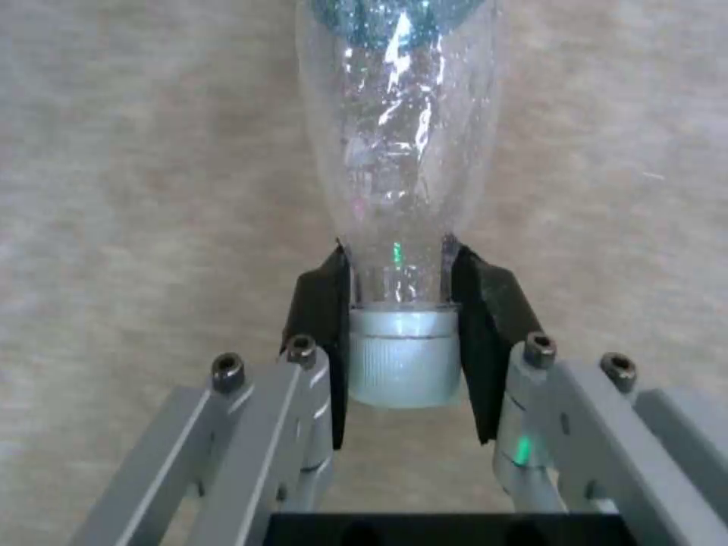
Find the distance between pixel 66,139 and pixel 260,133. Report lengths in centimetres.
8.7 centimeters
Find the distance between pixel 516,382 and pixel 239,302. Report lengths in centimetres.
12.1 centimeters
Find the distance between pixel 274,157 and pixel 239,234. Report lengths in centimetres.
3.3 centimeters
camera to pixel 239,302 distance pls
Report lengths in centimetres.
16.5 centimeters
Estimate how far from the lens pixel 516,382 is. Report lengths in centimetres.
8.7 centimeters
